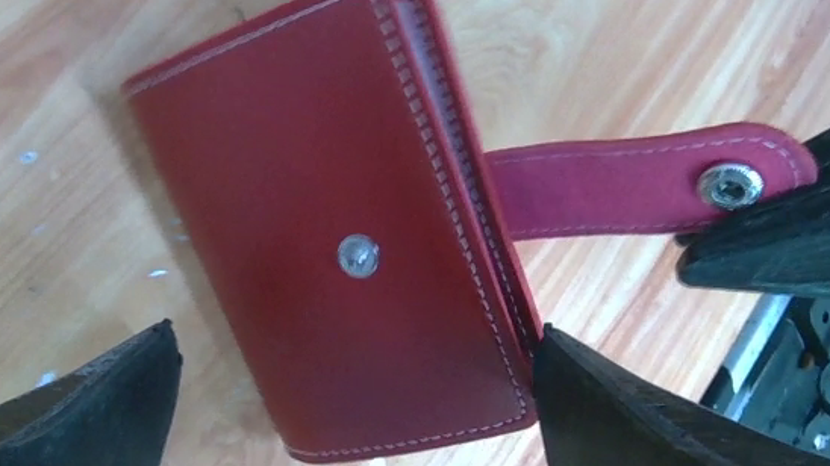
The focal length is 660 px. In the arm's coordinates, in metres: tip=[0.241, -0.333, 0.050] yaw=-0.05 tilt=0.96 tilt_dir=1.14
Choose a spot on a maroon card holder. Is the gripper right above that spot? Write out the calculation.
Maroon card holder: pixel (336, 220)
Going straight down, the gripper lands at: (355, 340)
Gap right in the picture ≈ -0.008 m
Gap up in the picture ≈ 0.027 m
Picture right, in the arm's axes = (cos(yaw), sin(yaw)) = (cos(-0.05), sin(-0.05)) = (0.999, -0.050)
Picture up, in the arm's axes = (-sin(yaw), cos(yaw)) = (0.050, 0.999)
Move = gap right × picture right + gap up × picture up = -0.008 × (0.999, -0.050) + 0.027 × (0.050, 0.999) = (-0.007, 0.027) m
New position = tip + move = (0.241, -0.333) + (-0.007, 0.027) = (0.234, -0.306) m
Length of the move = √((-0.007)² + 0.027²) = 0.028 m
Lined up (within 0.02 m)? 0.028 ≥ 0.02, so no
